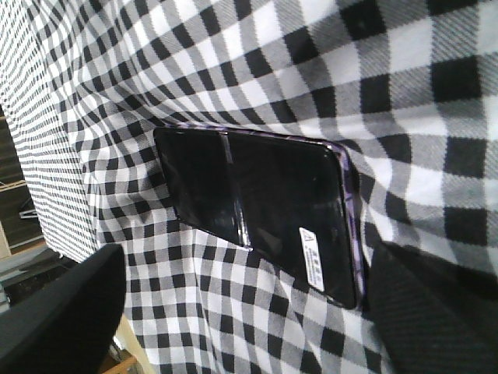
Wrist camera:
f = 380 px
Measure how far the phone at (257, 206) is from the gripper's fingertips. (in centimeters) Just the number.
7

